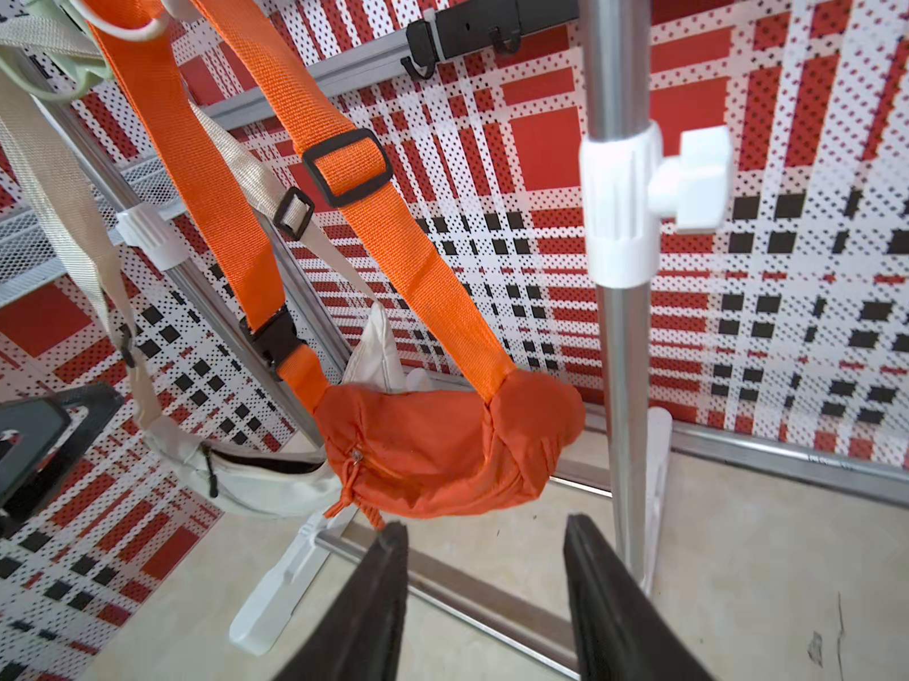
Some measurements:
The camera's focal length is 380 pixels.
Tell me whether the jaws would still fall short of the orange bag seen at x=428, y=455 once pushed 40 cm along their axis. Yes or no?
no
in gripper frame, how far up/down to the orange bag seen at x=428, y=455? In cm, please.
Move the gripper 17.6 cm down.
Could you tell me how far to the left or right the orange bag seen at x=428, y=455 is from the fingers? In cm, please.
Maybe 5.5 cm left.
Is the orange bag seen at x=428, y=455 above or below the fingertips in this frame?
The orange bag seen at x=428, y=455 appears above the fingertips in the frame.
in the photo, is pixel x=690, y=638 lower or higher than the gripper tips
In the photo, pixel x=690, y=638 appears lower than the gripper tips.
